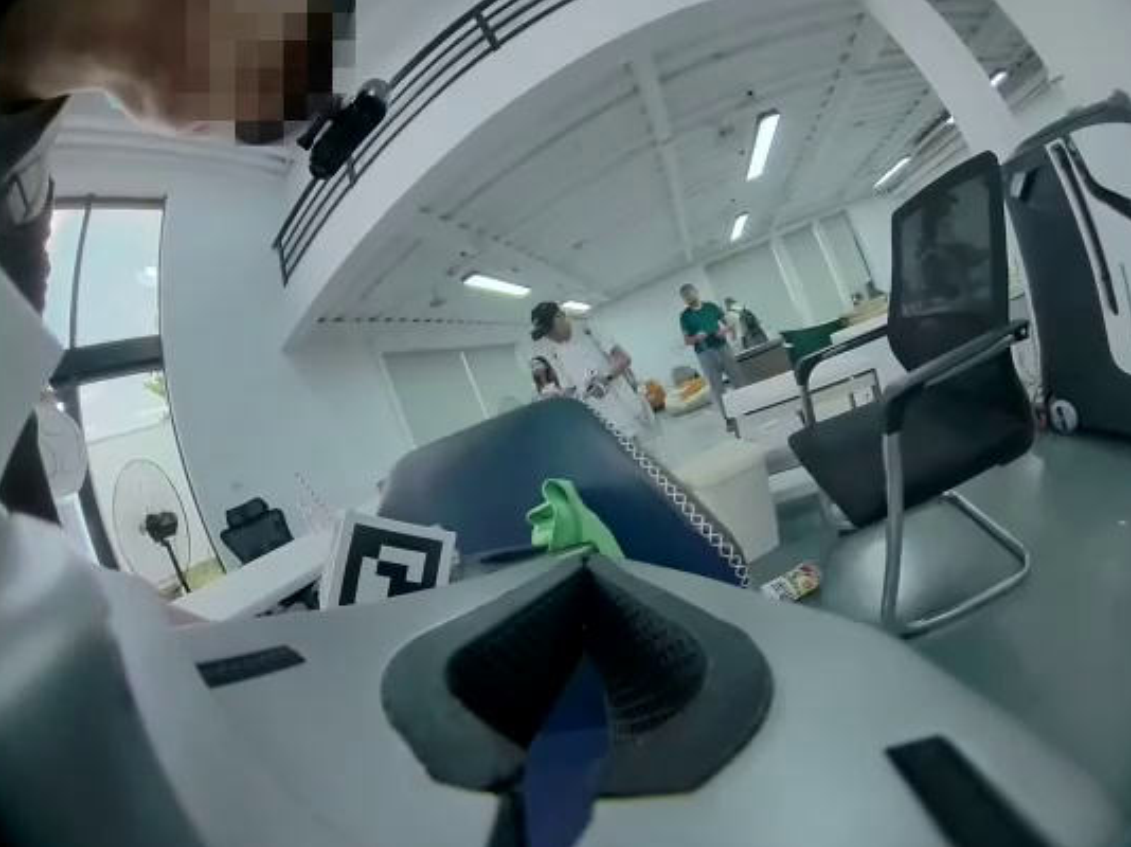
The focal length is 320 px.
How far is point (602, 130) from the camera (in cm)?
207.0
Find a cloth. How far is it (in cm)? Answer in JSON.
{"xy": [566, 524], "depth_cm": 25.9}
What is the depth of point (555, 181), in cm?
254.5
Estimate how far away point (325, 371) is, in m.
3.023
